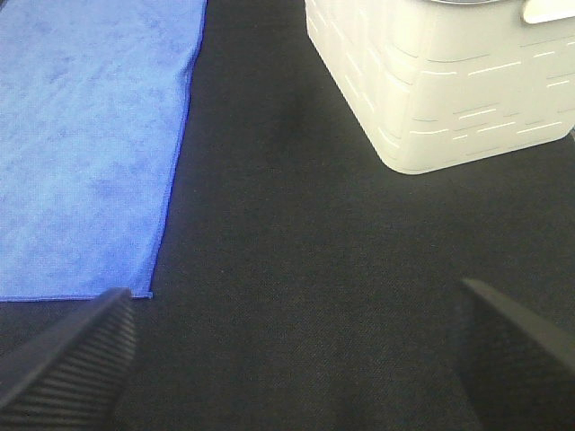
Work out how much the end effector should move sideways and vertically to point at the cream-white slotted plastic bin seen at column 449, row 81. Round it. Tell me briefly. 13cm right and 3cm up.
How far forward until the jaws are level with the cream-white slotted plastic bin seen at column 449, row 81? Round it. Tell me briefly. That'd be 25cm.
